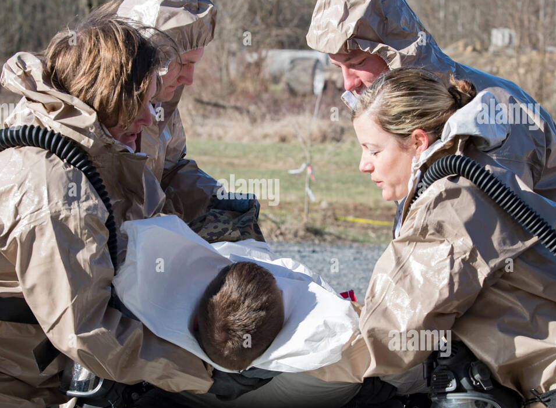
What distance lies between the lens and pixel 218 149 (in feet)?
47.3

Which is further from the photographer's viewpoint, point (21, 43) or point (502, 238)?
point (21, 43)

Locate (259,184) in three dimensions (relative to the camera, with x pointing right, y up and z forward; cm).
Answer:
(-26, 28, 1107)

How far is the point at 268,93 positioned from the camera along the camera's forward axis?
21172 mm

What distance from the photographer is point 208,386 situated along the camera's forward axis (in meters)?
2.37

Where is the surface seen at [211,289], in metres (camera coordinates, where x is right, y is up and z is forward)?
(-0.21, -0.27, 2.42)

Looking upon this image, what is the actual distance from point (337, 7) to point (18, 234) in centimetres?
197

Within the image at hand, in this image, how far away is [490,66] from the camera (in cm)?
1987

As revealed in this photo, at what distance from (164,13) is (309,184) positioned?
7.81 metres

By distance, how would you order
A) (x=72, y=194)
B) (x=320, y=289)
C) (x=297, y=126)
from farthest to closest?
(x=297, y=126) → (x=320, y=289) → (x=72, y=194)

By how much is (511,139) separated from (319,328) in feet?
3.41

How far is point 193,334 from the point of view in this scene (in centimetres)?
239

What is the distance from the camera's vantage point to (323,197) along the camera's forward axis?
34.5 feet

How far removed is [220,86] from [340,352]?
61.6 ft

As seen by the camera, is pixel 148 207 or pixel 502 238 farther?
pixel 148 207

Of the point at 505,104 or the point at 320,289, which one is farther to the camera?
the point at 505,104

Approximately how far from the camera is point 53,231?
6.92 feet

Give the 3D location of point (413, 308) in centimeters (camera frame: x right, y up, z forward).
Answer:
(38, -29, 215)

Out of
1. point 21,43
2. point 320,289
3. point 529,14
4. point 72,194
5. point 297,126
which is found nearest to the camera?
point 72,194

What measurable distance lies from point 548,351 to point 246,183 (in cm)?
844

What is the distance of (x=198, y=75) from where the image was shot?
20.9m

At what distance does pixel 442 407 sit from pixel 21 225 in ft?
4.40

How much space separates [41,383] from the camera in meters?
2.43
